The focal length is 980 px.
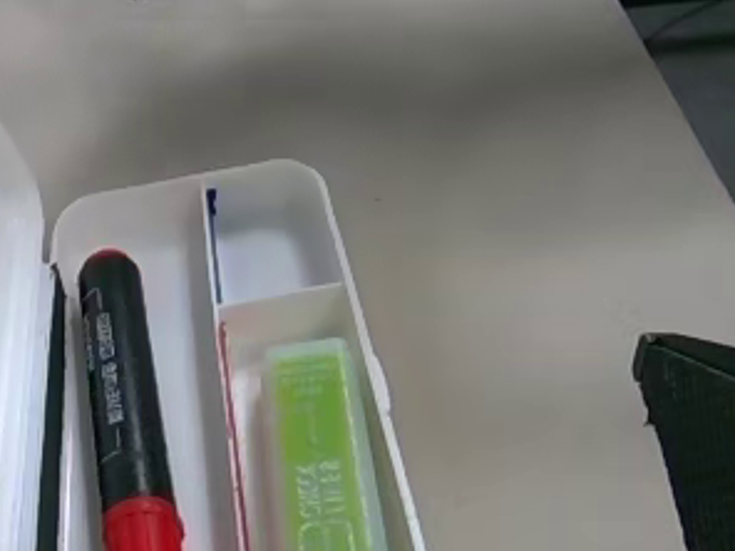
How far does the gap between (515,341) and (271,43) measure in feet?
0.586

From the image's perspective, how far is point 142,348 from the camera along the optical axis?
0.831 ft

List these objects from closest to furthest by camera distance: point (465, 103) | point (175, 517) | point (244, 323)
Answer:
1. point (175, 517)
2. point (244, 323)
3. point (465, 103)

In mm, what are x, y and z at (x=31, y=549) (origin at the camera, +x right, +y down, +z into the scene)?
(-77, 63, 217)

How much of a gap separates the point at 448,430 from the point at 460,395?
1.1cm

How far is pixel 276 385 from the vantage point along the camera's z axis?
9.79 inches

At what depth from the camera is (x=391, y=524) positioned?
223 millimetres

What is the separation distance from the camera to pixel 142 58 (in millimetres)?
389

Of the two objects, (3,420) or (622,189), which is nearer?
(3,420)

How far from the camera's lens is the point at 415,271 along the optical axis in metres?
0.286

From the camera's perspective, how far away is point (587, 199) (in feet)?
1.001

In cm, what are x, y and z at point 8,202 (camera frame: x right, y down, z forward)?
(-10.6, -2.2, 28.3)

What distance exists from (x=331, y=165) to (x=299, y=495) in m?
0.134

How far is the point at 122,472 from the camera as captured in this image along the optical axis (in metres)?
0.221

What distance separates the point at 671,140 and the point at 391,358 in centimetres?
12.6

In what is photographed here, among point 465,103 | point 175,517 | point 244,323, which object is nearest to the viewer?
point 175,517

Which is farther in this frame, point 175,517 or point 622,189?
point 622,189

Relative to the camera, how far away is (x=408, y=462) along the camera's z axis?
239mm

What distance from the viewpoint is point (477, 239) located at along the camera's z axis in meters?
0.294

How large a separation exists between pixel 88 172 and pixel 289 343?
0.115 metres

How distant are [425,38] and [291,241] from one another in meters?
0.123

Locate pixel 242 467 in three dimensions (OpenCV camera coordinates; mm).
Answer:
(-31, 48, 241)

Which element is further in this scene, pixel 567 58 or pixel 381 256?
pixel 567 58
